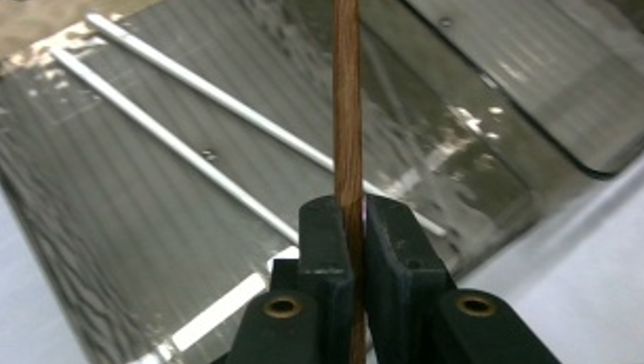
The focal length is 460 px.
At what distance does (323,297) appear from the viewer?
7.4 cm

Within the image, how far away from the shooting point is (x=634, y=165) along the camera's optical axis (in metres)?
0.263

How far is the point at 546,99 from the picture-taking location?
0.277m

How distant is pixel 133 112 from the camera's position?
0.256m

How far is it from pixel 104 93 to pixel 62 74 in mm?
30

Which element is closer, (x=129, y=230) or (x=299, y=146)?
(x=129, y=230)

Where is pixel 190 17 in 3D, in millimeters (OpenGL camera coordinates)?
(-83, 103, -291)

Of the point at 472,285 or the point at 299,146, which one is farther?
the point at 299,146

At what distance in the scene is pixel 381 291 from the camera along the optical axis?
0.274ft

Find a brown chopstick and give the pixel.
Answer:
(348, 76)

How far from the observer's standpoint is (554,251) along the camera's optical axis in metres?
0.237

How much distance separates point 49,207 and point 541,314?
235mm

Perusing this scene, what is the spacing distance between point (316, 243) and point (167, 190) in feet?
0.573

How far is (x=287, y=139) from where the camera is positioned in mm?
253

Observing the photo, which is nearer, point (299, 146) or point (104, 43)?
point (299, 146)

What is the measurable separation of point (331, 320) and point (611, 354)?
206 mm

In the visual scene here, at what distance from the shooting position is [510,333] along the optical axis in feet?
0.206

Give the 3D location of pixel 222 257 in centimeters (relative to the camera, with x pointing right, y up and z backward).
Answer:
(-5.0, -3.8, -22.4)
